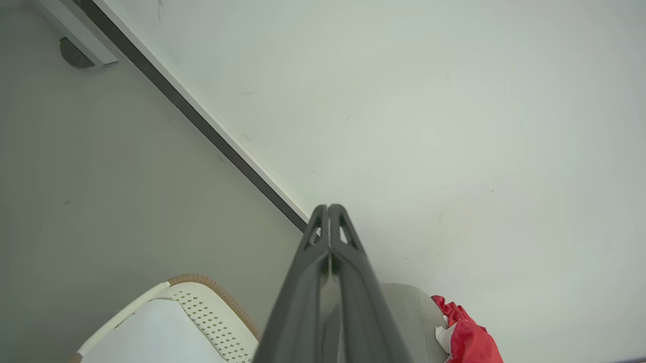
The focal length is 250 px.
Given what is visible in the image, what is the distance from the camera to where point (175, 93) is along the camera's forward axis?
0.65 metres

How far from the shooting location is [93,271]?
0.39m

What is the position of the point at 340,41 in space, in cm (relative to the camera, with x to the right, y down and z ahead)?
(3.7, -33.6, 53.9)

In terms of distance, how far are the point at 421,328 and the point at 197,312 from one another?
0.48 metres

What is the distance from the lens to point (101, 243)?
0.41 metres

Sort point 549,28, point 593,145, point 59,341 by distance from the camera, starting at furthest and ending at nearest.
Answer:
point 593,145 > point 549,28 > point 59,341

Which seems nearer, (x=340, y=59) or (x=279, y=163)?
(x=340, y=59)

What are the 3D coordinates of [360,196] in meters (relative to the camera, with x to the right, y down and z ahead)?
(0.117, 0.014, 0.774)

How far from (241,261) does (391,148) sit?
0.50m

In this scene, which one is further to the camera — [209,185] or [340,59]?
[209,185]

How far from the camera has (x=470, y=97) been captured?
1.865 feet

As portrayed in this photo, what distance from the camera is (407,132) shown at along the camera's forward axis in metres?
0.64

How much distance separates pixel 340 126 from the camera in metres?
0.65

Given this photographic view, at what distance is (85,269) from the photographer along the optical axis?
0.38 metres

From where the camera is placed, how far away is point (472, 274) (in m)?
0.91

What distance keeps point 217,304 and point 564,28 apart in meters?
0.85

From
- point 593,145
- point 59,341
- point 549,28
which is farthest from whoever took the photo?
point 593,145

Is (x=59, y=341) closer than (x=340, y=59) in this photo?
Yes

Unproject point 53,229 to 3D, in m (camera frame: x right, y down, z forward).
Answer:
(-0.431, 0.060, 0.367)

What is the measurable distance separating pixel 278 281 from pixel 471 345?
0.49 meters

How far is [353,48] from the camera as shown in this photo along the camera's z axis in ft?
1.79

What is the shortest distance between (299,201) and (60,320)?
23.47 inches

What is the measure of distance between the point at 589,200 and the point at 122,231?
1165 millimetres
